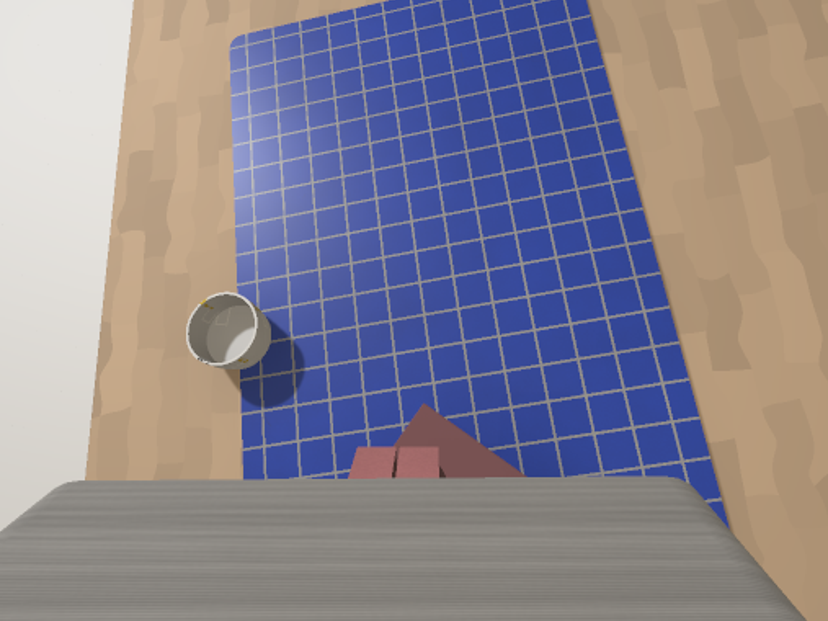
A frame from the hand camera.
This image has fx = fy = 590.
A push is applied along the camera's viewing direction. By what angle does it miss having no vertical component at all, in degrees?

70 deg

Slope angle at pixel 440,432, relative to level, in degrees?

0 deg

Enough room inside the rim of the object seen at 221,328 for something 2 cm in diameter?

yes

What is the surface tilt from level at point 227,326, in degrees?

0 deg

